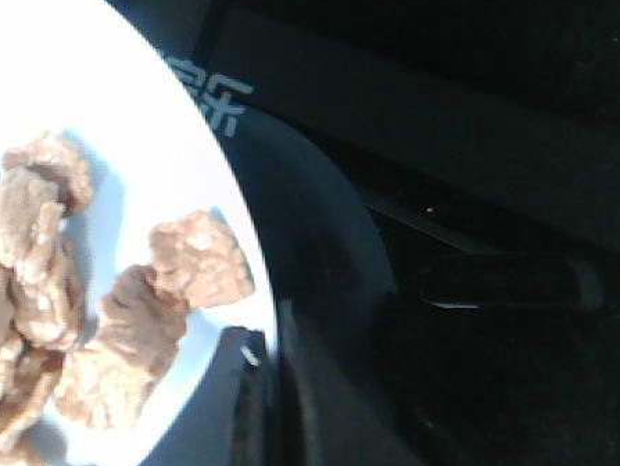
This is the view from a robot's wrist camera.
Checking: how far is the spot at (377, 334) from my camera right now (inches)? Approx. 6.6in
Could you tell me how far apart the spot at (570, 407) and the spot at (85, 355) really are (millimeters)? Approx. 104mm
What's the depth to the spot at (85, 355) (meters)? Approx. 0.141m
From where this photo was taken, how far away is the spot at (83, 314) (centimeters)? Approx. 14.8cm
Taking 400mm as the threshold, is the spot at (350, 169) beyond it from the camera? No
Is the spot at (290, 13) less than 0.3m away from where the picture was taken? Yes
